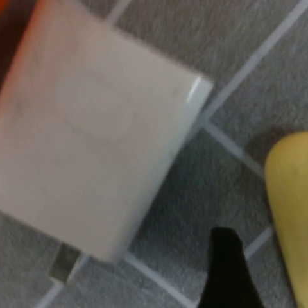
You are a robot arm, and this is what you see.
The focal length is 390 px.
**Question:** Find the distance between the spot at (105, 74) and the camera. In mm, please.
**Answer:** 93 mm

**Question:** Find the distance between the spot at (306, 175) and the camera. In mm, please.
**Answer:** 116 mm

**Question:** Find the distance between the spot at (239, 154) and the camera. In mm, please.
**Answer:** 135 mm

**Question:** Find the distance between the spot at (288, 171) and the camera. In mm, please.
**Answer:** 118 mm

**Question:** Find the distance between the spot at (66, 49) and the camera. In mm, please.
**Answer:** 93 mm

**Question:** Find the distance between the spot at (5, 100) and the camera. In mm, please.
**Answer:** 96 mm

